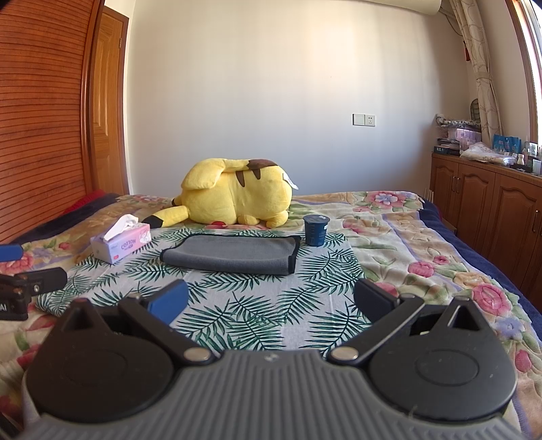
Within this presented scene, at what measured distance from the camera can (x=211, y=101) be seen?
1.656m

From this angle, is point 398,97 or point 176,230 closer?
point 176,230

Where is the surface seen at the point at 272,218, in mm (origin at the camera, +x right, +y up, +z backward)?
(3, 11, -826)

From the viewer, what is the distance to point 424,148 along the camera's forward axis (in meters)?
1.598

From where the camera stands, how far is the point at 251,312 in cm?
37.7

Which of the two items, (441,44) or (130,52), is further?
(130,52)

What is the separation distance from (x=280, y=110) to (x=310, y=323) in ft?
5.235

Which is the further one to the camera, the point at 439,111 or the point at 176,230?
the point at 439,111

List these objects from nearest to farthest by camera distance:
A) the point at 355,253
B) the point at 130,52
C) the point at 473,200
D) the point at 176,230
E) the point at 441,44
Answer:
the point at 355,253
the point at 176,230
the point at 473,200
the point at 441,44
the point at 130,52

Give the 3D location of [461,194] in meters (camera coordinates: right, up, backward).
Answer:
(1.192, 0.173, -1.238)

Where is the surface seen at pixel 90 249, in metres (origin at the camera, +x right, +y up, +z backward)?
(-0.530, -0.081, -0.593)

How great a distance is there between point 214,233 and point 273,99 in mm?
1291

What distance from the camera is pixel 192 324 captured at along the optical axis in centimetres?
34.3

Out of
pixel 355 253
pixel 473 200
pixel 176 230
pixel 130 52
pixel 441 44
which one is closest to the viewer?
pixel 355 253

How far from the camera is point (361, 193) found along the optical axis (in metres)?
1.065

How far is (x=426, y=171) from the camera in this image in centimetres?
165.3

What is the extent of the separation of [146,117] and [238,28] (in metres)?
1.011

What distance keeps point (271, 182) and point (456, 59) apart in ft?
6.518

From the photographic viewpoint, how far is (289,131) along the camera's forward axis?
1.688 meters

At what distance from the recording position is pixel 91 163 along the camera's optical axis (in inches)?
35.37

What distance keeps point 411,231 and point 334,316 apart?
1.734ft

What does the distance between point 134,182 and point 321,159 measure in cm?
156.8

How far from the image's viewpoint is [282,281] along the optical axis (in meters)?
0.467
